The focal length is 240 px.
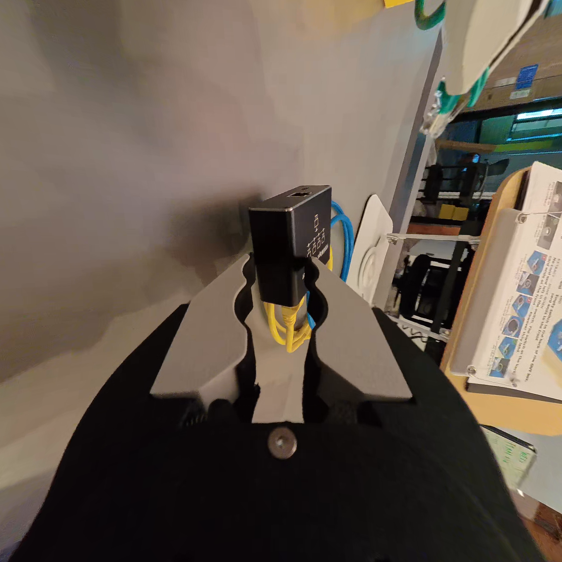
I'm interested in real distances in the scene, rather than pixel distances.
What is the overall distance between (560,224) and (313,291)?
397mm

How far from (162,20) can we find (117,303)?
14.6 cm

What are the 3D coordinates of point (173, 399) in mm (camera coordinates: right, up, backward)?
(-28, -31, -62)

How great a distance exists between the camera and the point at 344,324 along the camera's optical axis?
8.5 centimetres

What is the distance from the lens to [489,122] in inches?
168.48

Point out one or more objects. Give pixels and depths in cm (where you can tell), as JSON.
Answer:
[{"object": "yellow cord", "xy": [288, 331]}, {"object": "switch", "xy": [291, 243], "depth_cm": 13.5}]

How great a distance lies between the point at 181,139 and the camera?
13.7 cm

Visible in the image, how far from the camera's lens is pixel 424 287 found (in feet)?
6.981

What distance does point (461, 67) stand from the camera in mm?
82

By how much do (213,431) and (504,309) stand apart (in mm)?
385

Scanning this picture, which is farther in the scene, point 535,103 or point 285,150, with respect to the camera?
point 535,103

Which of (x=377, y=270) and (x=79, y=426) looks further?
(x=377, y=270)

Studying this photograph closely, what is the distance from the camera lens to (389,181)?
0.417m

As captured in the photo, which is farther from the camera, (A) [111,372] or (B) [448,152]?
(B) [448,152]

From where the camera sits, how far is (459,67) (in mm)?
83

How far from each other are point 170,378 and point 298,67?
0.241m

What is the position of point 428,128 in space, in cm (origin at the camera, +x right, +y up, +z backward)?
(6.7, 6.9, -10.7)

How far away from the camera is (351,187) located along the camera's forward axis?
31.4cm
